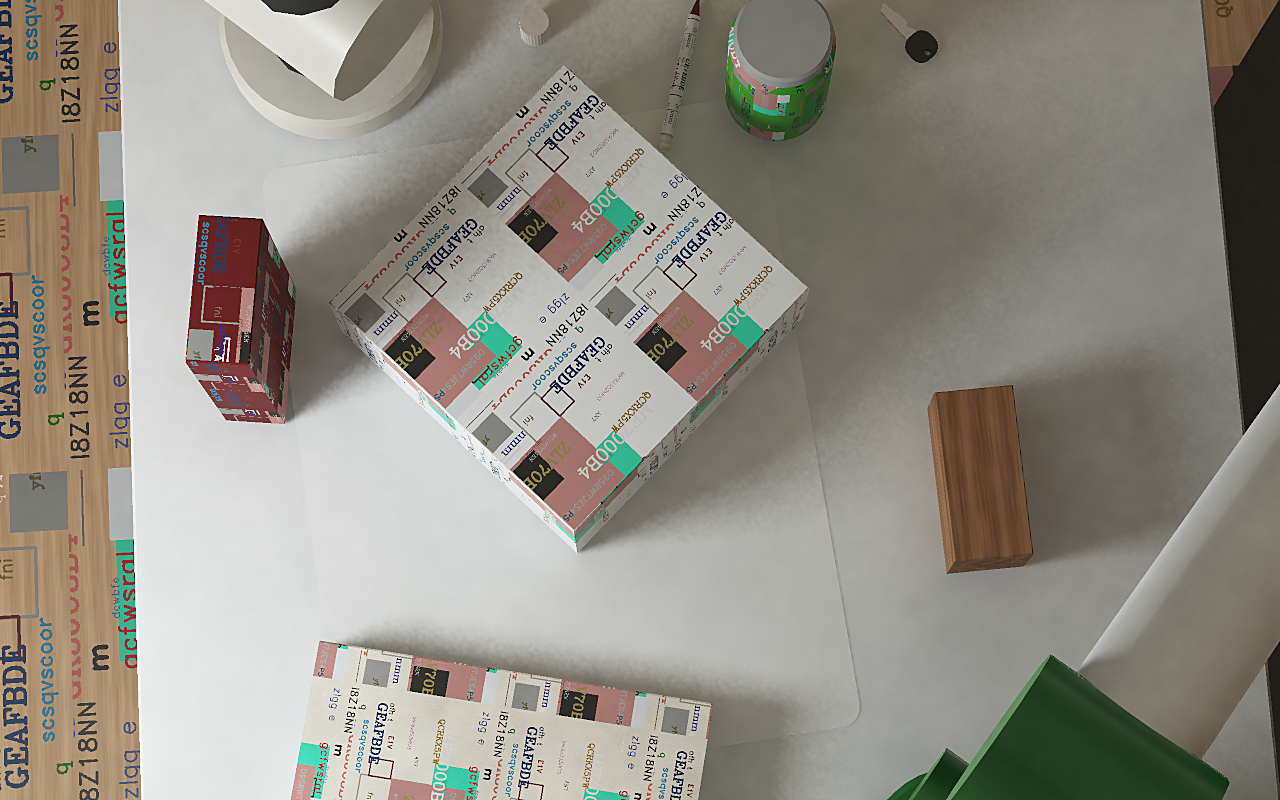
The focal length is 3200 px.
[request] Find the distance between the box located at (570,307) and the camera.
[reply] 6.3 ft.
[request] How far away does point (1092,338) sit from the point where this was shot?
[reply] 6.6 ft.
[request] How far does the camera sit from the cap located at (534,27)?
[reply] 6.7 ft.
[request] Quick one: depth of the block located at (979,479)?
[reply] 6.4 ft.
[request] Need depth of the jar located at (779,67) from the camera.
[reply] 6.3 ft.
